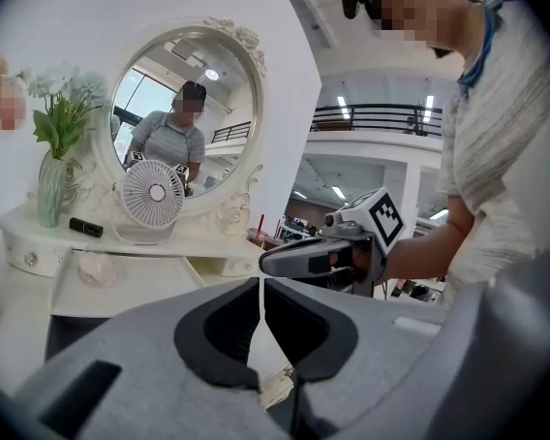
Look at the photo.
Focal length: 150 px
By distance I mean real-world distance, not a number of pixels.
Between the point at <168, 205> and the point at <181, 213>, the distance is 3.9 inches.
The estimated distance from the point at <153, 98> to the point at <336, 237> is 21.6 inches.
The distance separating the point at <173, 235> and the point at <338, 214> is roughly 16.8 inches.
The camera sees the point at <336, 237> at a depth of 7.2 inches.
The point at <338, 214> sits 8.3 inches from the camera.
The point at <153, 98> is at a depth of 9.7 inches.
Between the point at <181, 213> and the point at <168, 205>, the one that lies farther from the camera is the point at <181, 213>.
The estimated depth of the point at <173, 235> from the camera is 14.7 inches.
